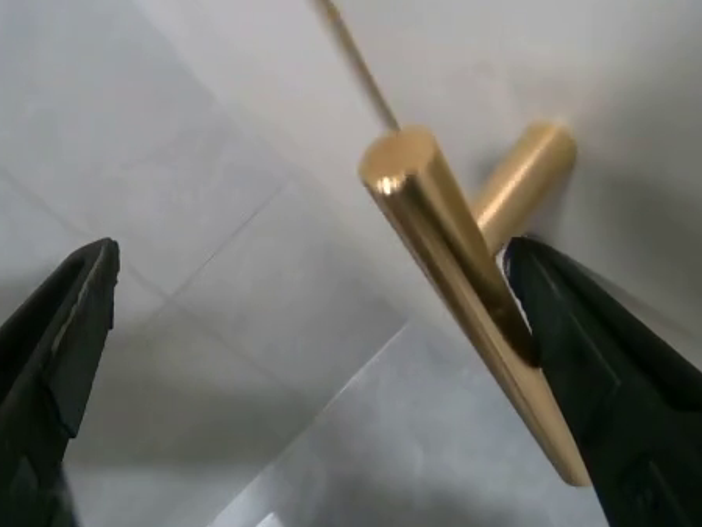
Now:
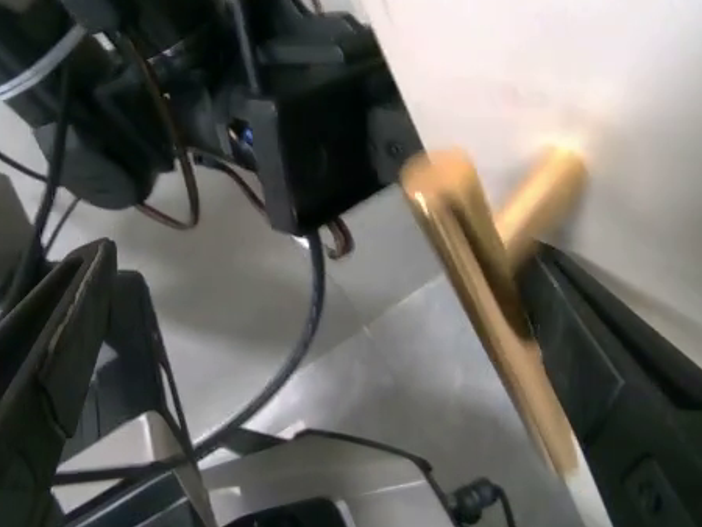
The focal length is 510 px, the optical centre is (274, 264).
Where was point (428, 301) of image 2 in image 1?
[373, 378]
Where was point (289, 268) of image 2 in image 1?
[224, 376]
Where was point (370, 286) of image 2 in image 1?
[312, 374]
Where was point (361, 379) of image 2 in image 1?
[322, 475]
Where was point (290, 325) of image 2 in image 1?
[238, 431]
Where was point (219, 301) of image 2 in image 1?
[155, 425]
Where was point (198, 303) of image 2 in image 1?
[133, 431]
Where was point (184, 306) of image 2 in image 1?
[118, 438]
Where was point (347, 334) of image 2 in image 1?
[299, 427]
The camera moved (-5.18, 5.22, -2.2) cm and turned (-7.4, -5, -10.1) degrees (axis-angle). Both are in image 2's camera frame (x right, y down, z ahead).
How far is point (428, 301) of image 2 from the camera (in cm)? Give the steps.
Match in image 1: (373, 378)
Lens distortion: small
Without the rotation = (373, 378) rotated by (7.4, 5, 10.1) degrees = (401, 332)
Disparity in y = 332 - 301 = 31 px
Pixels from centre = 332 - 264 = 68 px
Depth = (focal length * move down - pixels from centre * move ahead) / disparity = (510 * 5.22 - 68 * (-2.2)) / 31 = (2662.2 - (-149.6)) / 31 = 2811.8 / 31 = 90.7 cm
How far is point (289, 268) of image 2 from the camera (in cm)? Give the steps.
Match in image 1: (224, 376)
Lens distortion: small
Without the rotation = (224, 376) rotated by (7.4, 5, 10.1) degrees = (256, 302)
Disparity in y = 302 - 268 = 34 px
Pixels from centre = 302 - 264 = 38 px
Depth = (focal length * move down - pixels from centre * move ahead) / disparity = (510 * 5.22 - 38 * (-2.2)) / 34 = (2662.2 - (-83.6)) / 34 = 2745.8 / 34 = 80.8 cm
